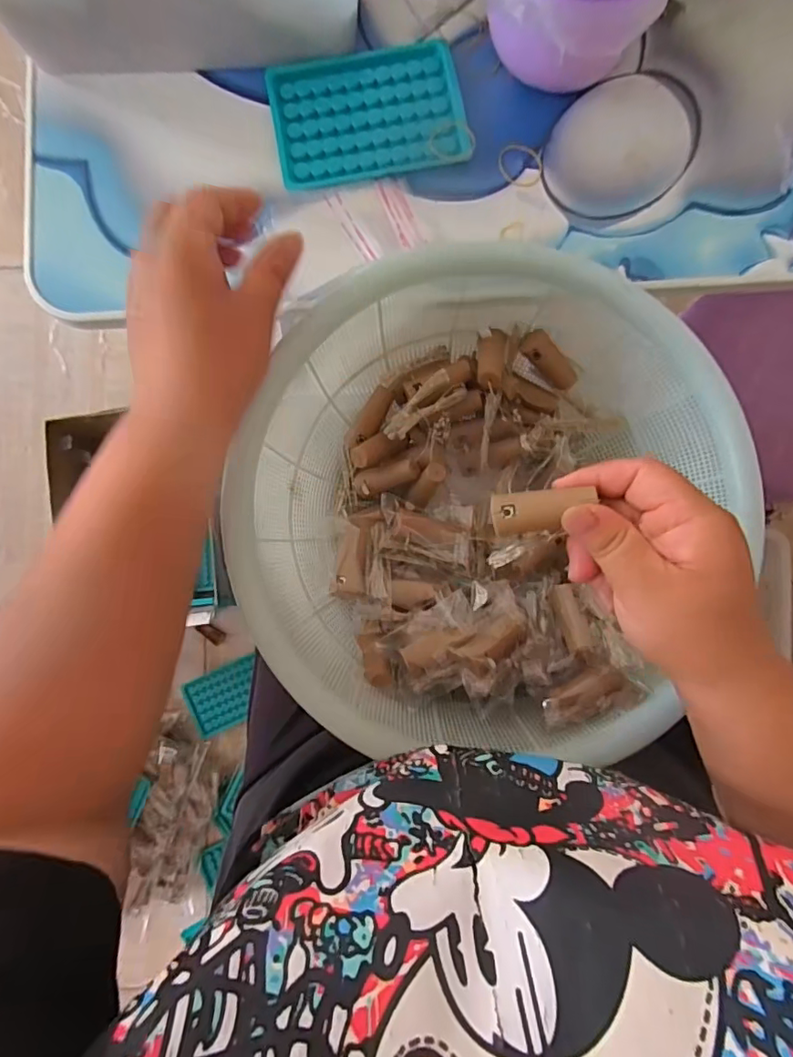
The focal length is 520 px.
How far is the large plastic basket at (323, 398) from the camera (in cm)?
35.7
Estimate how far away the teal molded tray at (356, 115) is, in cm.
37.0
